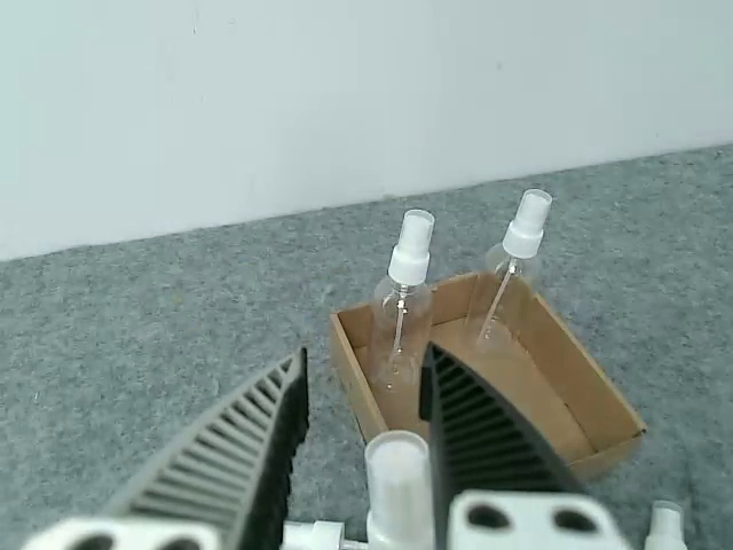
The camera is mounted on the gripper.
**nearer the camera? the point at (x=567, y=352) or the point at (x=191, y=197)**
the point at (x=567, y=352)

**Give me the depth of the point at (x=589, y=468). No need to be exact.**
about 0.31 meters

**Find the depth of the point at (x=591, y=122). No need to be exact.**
about 0.51 meters

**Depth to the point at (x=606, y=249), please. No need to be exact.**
about 0.44 meters

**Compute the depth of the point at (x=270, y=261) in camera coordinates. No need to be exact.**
about 0.42 meters

